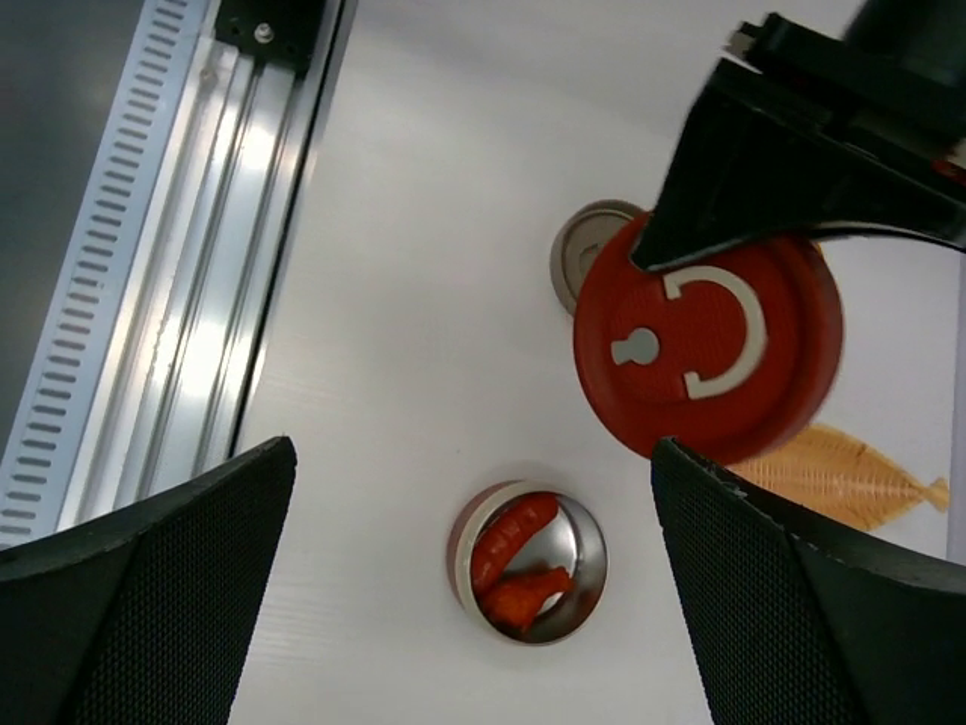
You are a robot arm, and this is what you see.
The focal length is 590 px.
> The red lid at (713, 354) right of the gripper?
Yes
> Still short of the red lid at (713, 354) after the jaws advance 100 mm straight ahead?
No
